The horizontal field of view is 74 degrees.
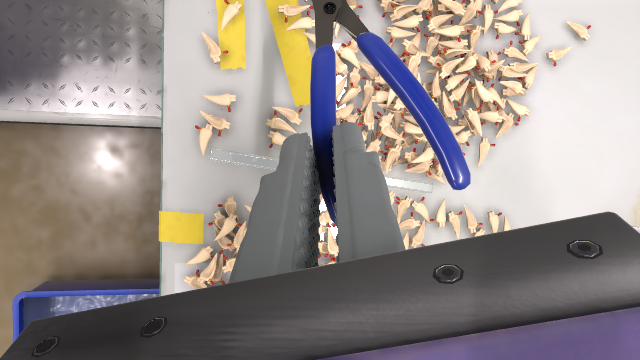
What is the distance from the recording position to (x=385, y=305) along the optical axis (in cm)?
6.4

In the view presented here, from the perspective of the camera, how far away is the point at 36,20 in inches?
30.09

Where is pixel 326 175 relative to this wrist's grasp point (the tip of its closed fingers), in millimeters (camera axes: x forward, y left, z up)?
(-4, 0, -10)

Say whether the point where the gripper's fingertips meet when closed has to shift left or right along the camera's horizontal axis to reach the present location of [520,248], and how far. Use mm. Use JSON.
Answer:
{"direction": "right", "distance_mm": 30}

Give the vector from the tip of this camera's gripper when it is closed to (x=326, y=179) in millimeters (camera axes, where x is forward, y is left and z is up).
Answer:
(-4, 0, -11)

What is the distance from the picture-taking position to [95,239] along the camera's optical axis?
0.981 m

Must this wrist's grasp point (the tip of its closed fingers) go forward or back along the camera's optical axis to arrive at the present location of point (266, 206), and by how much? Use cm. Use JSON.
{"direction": "back", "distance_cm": 5.9}

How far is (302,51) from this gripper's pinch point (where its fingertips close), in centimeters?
13.1

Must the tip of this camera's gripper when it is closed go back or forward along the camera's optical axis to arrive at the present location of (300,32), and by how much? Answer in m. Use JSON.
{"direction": "forward", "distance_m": 0.104}

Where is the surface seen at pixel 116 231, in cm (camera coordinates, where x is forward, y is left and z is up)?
(98.8, 47.6, -12.0)

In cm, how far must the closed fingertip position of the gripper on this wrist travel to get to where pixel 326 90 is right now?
2.9

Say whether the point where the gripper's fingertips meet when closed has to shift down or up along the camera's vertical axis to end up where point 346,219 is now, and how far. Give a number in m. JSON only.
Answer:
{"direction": "down", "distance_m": 0.022}

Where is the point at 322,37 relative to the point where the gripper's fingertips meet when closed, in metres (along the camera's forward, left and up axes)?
(0.012, 0.002, 0.055)

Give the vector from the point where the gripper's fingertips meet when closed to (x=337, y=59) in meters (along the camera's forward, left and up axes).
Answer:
(0.104, -0.009, 0.071)

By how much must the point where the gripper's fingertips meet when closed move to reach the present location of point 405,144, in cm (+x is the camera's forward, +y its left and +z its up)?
(11.8, -5.9, 1.4)

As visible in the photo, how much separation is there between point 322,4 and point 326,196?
9.3cm

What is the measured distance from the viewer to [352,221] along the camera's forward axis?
0.107m

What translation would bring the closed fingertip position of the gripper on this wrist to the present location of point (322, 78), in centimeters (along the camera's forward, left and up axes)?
(0.6, 0.2, 3.4)
